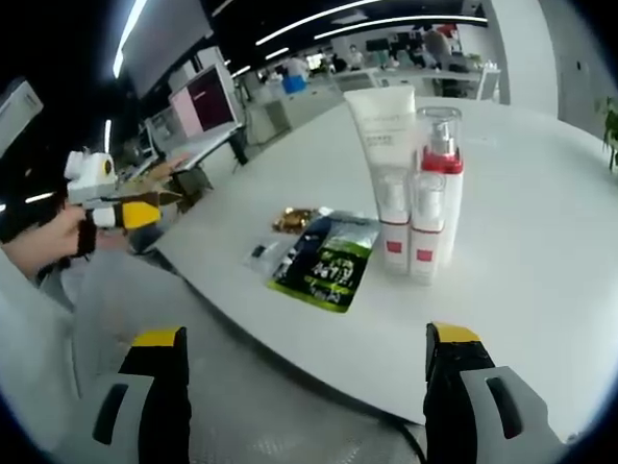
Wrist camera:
> Depth comparison between the spot at pixel (216,223) and the spot at pixel (386,74): which is farther?
(a) the spot at pixel (386,74) (b) the spot at pixel (216,223)
a
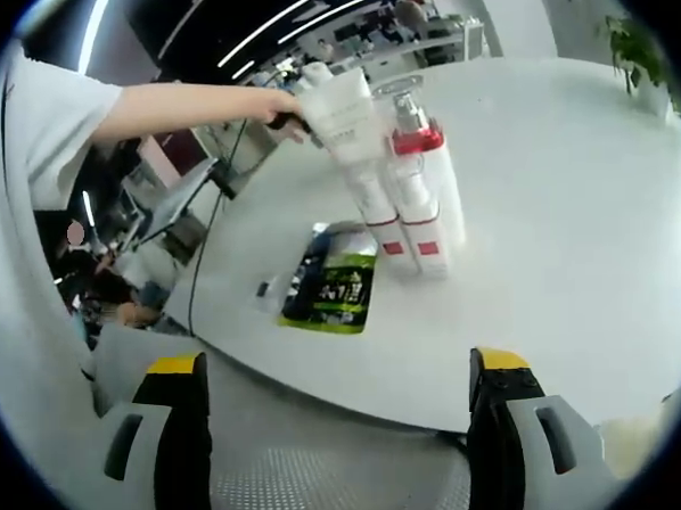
> Depth comparison between the spot at pixel (341,108) and the spot at pixel (360,156): which is farther?
(a) the spot at pixel (360,156) (b) the spot at pixel (341,108)
a
